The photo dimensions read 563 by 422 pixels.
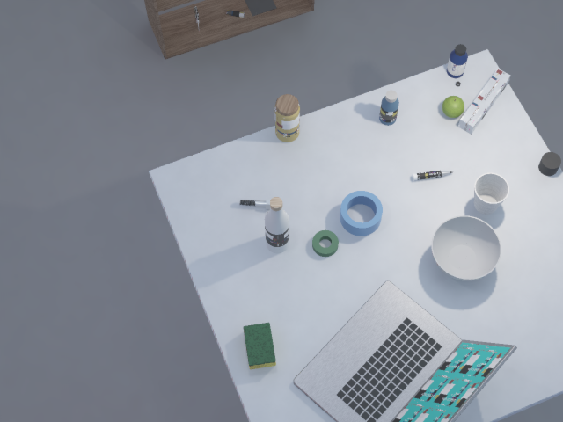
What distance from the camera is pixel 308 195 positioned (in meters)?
2.65

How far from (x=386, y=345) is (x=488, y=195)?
1.645 ft

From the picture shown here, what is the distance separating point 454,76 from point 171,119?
132.6 centimetres

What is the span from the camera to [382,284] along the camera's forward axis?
253.6cm

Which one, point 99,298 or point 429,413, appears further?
point 99,298

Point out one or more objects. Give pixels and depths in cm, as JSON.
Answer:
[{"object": "box", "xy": [484, 101], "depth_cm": 272.5}]

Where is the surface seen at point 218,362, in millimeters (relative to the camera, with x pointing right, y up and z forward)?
(-209, -504, 3365)

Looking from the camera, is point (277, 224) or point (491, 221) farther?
point (491, 221)

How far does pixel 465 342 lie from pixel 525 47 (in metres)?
1.83

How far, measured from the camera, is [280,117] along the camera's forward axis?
8.560 ft

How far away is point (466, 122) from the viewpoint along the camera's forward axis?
8.845ft

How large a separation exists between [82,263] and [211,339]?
1.767 ft

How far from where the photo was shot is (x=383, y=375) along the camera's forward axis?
7.936 ft

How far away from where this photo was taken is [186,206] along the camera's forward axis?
2638mm

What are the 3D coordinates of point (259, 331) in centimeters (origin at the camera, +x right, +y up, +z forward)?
(-5.2, -29.2, 244.6)

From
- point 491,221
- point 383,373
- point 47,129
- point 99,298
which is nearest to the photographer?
point 383,373

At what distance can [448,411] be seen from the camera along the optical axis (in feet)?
7.29

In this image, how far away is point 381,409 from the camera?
2.38m
